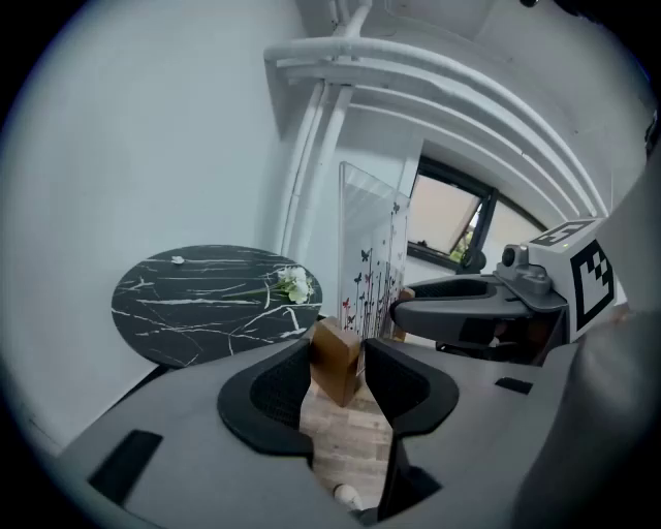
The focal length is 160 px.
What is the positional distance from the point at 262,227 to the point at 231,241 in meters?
0.348

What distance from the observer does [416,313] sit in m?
0.100

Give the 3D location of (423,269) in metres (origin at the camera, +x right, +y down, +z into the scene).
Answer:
(0.900, 0.046, 1.413)

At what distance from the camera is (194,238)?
688mm

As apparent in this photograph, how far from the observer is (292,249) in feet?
3.604

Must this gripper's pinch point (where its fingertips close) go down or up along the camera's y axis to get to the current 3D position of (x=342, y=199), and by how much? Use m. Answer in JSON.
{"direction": "up", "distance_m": 0.094}

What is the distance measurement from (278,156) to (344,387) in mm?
1468

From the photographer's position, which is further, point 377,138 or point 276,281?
point 377,138

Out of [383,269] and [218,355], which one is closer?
[383,269]

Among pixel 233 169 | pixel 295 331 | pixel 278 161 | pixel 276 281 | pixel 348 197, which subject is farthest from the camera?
pixel 278 161

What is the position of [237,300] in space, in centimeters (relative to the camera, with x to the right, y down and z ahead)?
(-29.7, 11.1, 43.4)

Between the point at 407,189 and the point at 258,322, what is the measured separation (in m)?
1.198

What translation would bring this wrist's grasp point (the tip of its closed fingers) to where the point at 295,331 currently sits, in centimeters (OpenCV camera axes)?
(-10.6, 12.5, 28.2)

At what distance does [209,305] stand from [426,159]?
1757 mm

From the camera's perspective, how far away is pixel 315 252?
1.253 metres

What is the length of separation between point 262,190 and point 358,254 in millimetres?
1311

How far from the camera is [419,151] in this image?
2.948ft

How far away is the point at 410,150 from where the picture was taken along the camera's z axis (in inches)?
36.06

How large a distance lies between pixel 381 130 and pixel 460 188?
2.907 feet

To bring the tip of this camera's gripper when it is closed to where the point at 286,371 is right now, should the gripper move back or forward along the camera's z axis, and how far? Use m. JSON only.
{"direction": "back", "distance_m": 0.033}

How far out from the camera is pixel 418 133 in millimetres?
860

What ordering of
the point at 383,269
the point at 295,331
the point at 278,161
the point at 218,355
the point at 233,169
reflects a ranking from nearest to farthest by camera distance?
the point at 383,269 < the point at 218,355 < the point at 295,331 < the point at 233,169 < the point at 278,161

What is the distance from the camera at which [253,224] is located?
1165 mm

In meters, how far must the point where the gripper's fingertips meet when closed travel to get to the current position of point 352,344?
0.016

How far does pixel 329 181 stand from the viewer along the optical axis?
42.54 inches

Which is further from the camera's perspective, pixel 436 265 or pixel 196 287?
pixel 436 265

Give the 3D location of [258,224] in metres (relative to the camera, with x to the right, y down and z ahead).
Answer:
(-0.628, -0.338, 1.228)
